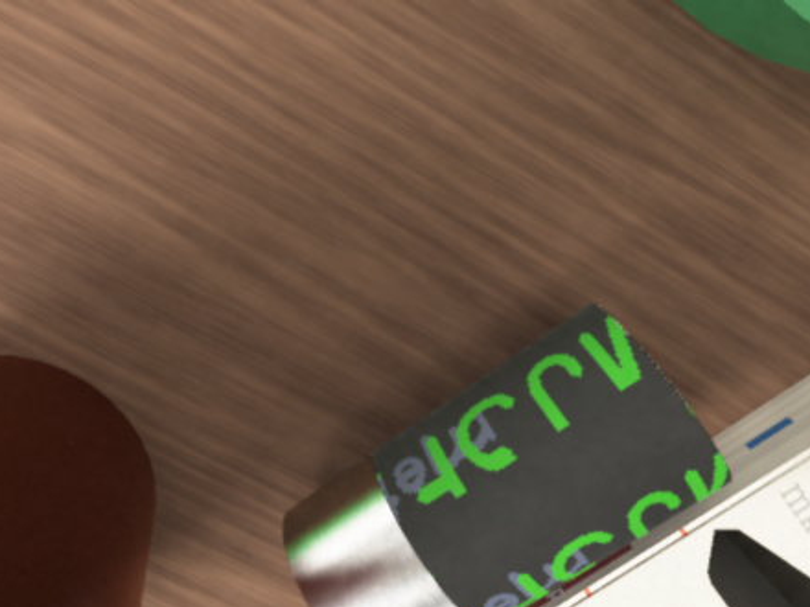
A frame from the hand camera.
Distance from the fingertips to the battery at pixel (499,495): 2.5 centimeters.
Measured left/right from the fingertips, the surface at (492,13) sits 2.4 centimeters to the right.
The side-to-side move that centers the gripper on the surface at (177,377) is 2.7 centimeters to the left.
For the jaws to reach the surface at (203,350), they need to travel 2.2 centimeters to the left, 1.9 centimeters up and 3.2 centimeters forward.
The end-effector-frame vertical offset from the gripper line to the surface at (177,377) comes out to 1.4 centimeters up.
